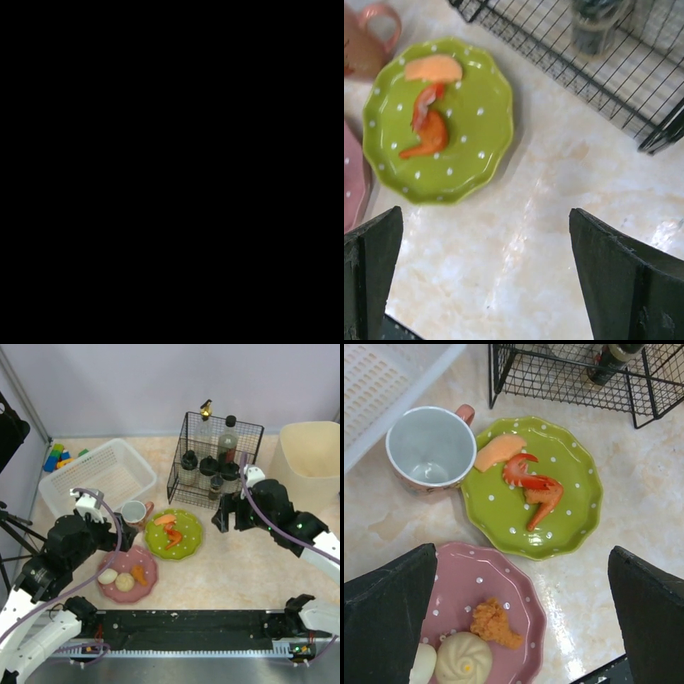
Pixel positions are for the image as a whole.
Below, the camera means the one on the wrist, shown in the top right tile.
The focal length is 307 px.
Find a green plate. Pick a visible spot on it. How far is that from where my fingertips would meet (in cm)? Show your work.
Where the fingertips would meet: pixel (485, 214), depth ~ 14.9 cm
Green plate: pixel (469, 141), depth ~ 35.2 cm
Ahead = object depth - fingertip depth = 35.2 - 14.9 = 20.3 cm
Right of the fingertips ~ -2.4 cm
Down from the fingertips ~ -5.5 cm
Straight-line distance = sqrt(ahead**2 + right**2 + down**2) = sqrt(20.3**2 + (-2.4)**2 + (-5.5)**2) = 21.2 cm
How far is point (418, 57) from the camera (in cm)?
37.0
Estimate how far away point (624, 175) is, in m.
0.310
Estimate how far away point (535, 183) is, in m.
0.337
